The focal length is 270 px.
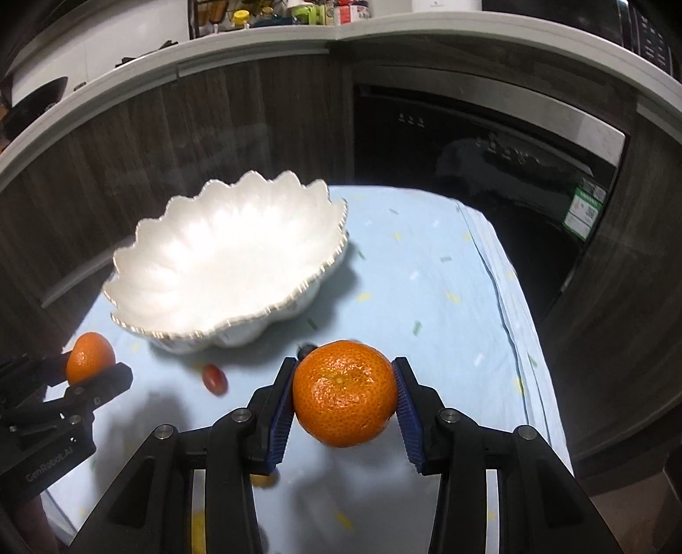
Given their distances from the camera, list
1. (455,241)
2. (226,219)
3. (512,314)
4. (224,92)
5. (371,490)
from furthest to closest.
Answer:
(224,92)
(226,219)
(455,241)
(512,314)
(371,490)

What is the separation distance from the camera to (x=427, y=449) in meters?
0.059

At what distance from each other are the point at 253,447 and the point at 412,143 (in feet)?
1.870

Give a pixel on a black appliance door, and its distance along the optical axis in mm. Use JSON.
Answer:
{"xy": [464, 142], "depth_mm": 393}

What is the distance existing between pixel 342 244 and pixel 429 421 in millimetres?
179

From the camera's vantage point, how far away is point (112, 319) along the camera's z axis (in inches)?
6.64

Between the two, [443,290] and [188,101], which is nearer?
[443,290]

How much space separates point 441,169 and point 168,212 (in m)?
0.477

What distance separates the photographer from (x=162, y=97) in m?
0.371

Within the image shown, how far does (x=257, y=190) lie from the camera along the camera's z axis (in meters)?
0.363

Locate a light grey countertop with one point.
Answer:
(262, 37)

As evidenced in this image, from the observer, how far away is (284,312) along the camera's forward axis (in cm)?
20.9

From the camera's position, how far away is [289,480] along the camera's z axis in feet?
0.482

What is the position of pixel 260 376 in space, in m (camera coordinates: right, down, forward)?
(-0.069, 0.084, 0.211)

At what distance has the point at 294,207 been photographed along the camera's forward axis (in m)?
0.344

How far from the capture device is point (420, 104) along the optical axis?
0.428 metres

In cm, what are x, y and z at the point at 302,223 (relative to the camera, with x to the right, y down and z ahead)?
(-4.9, -6.8, 33.4)

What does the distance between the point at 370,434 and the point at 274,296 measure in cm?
20.4

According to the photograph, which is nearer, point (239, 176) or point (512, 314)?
point (512, 314)
